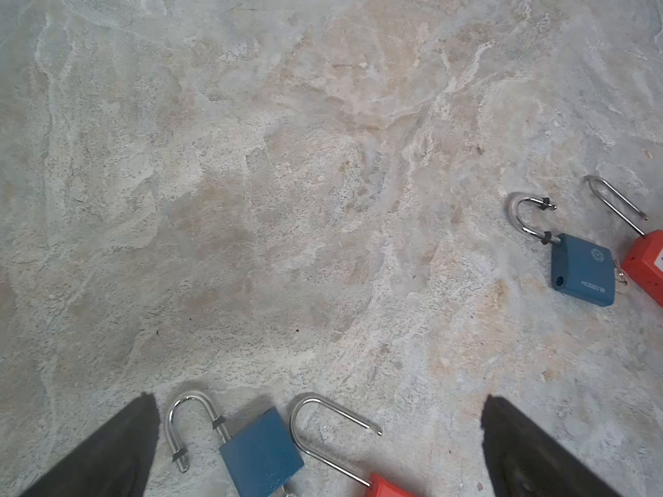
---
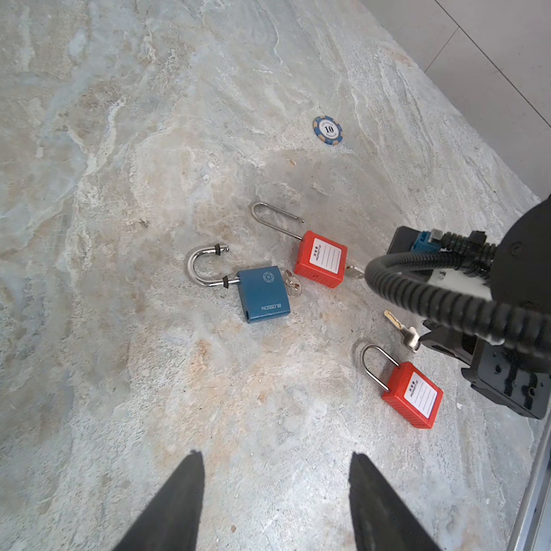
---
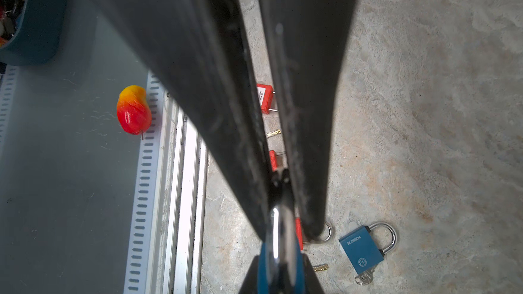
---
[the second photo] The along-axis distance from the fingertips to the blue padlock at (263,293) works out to eighteen centimetres.
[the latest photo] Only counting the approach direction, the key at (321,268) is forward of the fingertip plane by twelve centimetres.
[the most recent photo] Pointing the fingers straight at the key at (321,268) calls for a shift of seven centimetres to the right and seventeen centimetres down.
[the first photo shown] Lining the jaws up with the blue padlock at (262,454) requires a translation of three centimetres to the left and eleven centimetres down.
